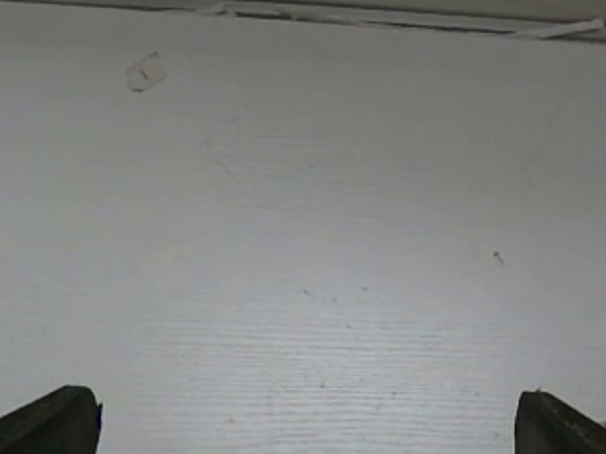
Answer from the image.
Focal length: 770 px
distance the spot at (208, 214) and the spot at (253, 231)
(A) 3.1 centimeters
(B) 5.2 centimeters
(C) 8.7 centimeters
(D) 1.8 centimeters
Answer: A
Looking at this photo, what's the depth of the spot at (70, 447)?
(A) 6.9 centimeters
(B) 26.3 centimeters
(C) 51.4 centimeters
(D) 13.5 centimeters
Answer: D
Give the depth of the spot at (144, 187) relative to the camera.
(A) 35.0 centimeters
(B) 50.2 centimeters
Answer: B
